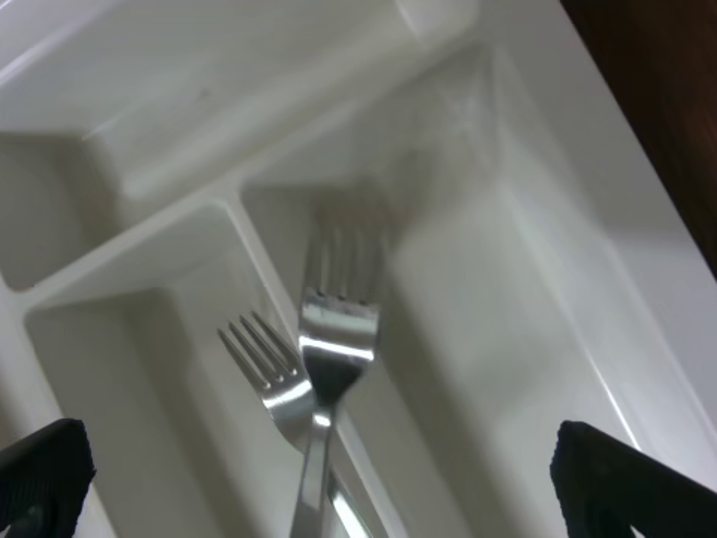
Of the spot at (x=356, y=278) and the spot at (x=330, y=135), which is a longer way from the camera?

The spot at (x=356, y=278)

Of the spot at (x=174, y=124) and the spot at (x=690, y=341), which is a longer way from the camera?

The spot at (x=174, y=124)

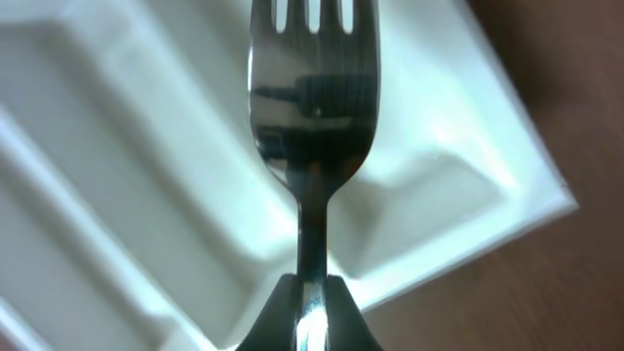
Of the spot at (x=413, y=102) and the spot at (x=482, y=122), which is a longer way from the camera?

The spot at (x=413, y=102)

